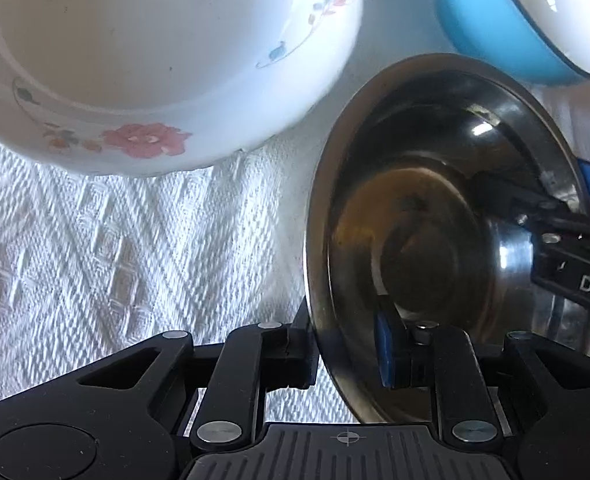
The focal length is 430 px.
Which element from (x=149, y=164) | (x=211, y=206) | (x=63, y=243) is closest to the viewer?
(x=149, y=164)

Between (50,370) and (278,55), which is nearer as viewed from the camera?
(50,370)

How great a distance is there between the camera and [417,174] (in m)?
0.190

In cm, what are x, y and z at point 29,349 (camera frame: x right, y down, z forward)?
(-10.1, 4.3, 13.7)

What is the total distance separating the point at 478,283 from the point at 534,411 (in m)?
0.141

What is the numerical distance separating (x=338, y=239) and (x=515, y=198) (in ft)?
0.263

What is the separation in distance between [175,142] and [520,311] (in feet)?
0.575

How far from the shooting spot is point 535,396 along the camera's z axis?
0.222 feet

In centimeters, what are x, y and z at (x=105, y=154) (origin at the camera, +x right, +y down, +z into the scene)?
(-6.0, -2.5, 12.4)

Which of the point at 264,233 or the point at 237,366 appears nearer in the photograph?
the point at 237,366

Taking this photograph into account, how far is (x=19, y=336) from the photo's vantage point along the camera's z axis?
136 millimetres

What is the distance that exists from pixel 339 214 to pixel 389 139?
39 millimetres

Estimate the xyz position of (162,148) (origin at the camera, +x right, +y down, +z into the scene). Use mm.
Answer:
(-44, -29, 135)

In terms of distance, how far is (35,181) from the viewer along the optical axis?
0.143 m

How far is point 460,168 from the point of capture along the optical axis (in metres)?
0.193

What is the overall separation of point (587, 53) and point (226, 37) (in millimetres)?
225

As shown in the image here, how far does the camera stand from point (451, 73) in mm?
154

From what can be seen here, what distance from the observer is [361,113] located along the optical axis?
0.434 ft

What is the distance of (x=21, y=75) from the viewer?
13.3 centimetres

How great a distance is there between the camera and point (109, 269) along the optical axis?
5.99 inches

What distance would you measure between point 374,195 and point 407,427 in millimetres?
131

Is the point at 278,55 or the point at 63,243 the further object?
the point at 278,55

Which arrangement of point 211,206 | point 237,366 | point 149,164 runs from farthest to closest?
1. point 211,206
2. point 149,164
3. point 237,366
